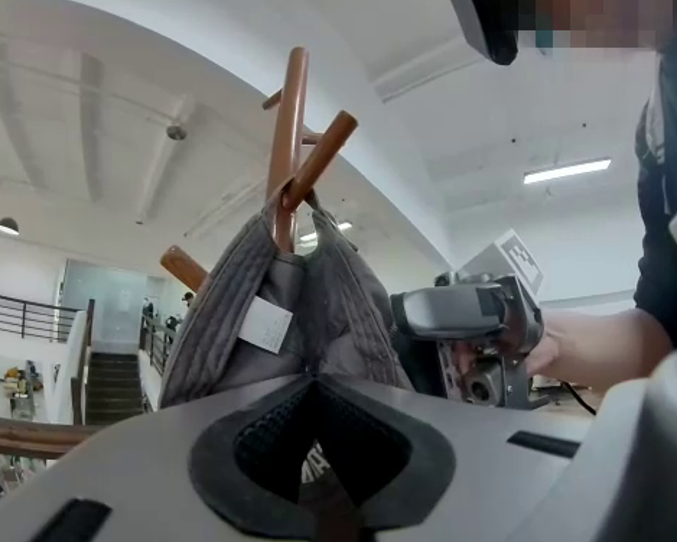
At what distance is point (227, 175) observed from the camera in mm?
3167

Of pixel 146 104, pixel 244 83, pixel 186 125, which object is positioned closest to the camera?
pixel 244 83

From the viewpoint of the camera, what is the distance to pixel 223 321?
0.12 meters

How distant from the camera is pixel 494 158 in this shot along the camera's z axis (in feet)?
8.40

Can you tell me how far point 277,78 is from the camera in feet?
2.58

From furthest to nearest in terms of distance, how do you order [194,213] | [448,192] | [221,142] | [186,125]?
1. [194,213]
2. [448,192]
3. [221,142]
4. [186,125]

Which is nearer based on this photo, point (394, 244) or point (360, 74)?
point (360, 74)

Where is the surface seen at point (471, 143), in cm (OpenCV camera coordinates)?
(177.0, -164.6, 242.1)

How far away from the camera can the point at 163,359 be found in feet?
8.14

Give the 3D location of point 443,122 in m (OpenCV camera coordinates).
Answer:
(1.276, -1.739, 2.175)

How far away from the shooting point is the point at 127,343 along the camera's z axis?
4.13 metres

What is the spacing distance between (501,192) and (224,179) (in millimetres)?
4735

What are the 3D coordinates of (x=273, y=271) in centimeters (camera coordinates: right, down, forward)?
(-4.6, 0.0, 15.0)

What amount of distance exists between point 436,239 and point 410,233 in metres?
0.77

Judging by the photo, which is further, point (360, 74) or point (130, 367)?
point (130, 367)

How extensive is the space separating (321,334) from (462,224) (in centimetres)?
439.0

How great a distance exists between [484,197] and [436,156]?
4.564 feet

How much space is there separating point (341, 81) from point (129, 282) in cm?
676.2

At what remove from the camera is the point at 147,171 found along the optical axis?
267.6 cm

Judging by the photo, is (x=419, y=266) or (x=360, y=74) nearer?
(x=360, y=74)

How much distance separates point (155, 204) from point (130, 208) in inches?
26.19

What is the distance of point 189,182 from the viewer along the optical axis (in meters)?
3.23

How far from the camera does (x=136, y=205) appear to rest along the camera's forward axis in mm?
3486
